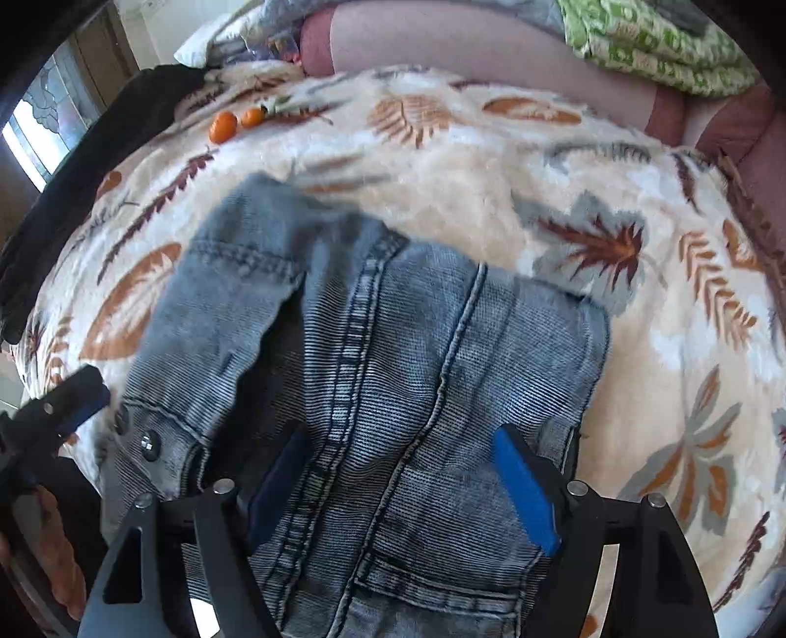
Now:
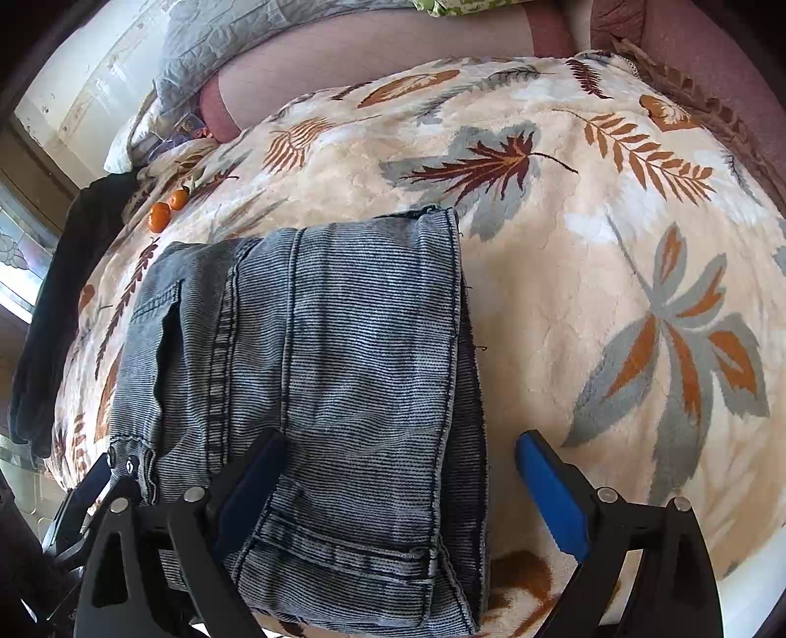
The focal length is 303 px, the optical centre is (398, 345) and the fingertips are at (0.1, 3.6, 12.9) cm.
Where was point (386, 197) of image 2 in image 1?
[515, 236]
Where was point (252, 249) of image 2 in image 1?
[404, 249]
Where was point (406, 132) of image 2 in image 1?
[534, 168]
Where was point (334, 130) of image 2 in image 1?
[468, 131]
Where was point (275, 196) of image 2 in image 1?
[382, 168]
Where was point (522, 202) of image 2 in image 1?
[628, 304]
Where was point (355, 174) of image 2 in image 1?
[488, 195]
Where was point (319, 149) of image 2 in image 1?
[451, 143]
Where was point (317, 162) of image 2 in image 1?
[446, 157]
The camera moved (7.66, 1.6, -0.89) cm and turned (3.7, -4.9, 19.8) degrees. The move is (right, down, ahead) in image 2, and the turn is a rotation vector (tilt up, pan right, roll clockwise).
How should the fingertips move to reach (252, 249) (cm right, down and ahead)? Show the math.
In image 1: (404, 249)
Lens distortion: too large to triangulate
Depth by eye ≈ 13.6 cm
Right of the camera ≈ -7.5 cm
Down from the camera ≈ -5.0 cm
From the fingertips = (right, down, depth) − fingertips = (-7.5, -5.0, 13.6) − (0.1, 3.6, 12.9) = (-7.6, -8.6, 0.7) cm
Between the fingers? no
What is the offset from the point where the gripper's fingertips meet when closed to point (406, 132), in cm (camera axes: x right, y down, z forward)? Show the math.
In image 1: (534, 168)
Lens distortion: too large to triangulate
Depth by eye ≈ 23.4 cm
Right of the camera ≈ 0.7 cm
Down from the camera ≈ -20.3 cm
From the fingertips = (right, down, depth) − fingertips = (0.7, -20.3, 23.4) − (0.1, 3.6, 12.9) = (0.6, -23.9, 10.5) cm
Between the fingers? no
